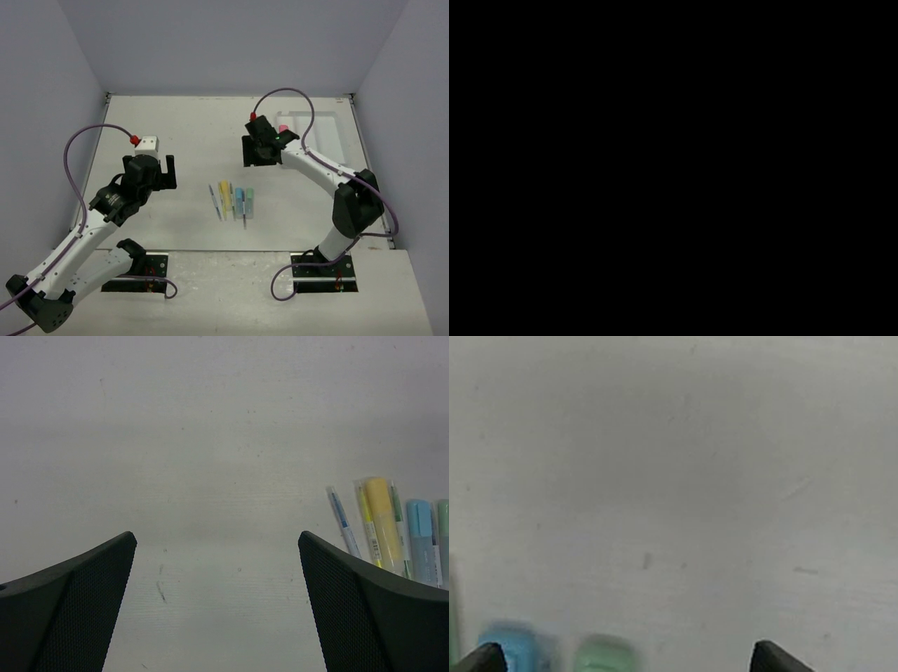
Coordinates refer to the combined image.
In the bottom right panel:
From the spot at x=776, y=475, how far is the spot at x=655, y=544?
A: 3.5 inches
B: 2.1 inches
B
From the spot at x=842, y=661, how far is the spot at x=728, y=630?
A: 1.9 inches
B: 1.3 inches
A
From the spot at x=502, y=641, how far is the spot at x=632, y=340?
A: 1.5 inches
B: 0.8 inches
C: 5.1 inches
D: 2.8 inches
C
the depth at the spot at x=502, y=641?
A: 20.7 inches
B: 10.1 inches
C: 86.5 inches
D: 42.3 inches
B
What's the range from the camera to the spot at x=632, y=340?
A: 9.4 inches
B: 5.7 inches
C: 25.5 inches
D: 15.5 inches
A
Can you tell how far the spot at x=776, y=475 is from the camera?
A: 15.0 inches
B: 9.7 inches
B
